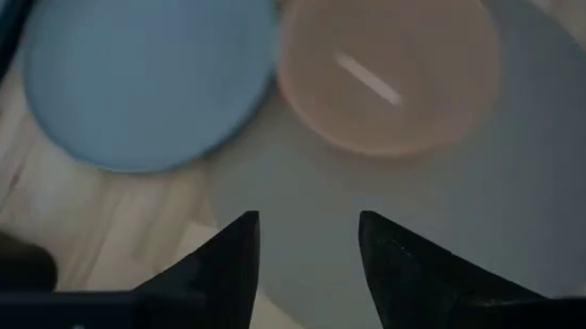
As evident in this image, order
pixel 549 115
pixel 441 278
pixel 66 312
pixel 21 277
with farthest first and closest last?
pixel 549 115 → pixel 21 277 → pixel 441 278 → pixel 66 312

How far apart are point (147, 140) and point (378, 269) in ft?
0.99

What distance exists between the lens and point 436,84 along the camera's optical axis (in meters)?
0.34

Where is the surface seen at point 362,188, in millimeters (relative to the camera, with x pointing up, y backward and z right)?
(-22, -315, 63)

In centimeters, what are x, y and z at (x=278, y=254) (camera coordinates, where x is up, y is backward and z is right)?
(-8.0, -30.5, -1.3)

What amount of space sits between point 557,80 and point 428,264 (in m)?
0.36

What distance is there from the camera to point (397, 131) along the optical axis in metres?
0.32

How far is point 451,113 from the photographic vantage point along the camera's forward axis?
0.32 m

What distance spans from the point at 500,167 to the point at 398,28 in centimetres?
16.5

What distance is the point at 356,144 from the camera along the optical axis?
31.1 centimetres

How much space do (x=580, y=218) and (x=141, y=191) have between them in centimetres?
39.3

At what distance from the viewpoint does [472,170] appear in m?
0.31

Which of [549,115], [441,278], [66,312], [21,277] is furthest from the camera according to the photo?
[549,115]

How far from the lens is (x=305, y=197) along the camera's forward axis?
316 mm

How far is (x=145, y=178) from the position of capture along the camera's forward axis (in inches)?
12.91

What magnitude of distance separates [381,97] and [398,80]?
0.082 ft

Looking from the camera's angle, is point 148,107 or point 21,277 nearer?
point 21,277

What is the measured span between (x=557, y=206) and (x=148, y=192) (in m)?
0.37

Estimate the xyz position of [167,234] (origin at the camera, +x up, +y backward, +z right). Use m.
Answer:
(-0.064, -0.314, -0.117)

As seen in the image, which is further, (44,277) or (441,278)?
(44,277)

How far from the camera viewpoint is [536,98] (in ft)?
1.08

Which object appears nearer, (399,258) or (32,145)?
(399,258)

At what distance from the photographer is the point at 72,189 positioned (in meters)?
0.33
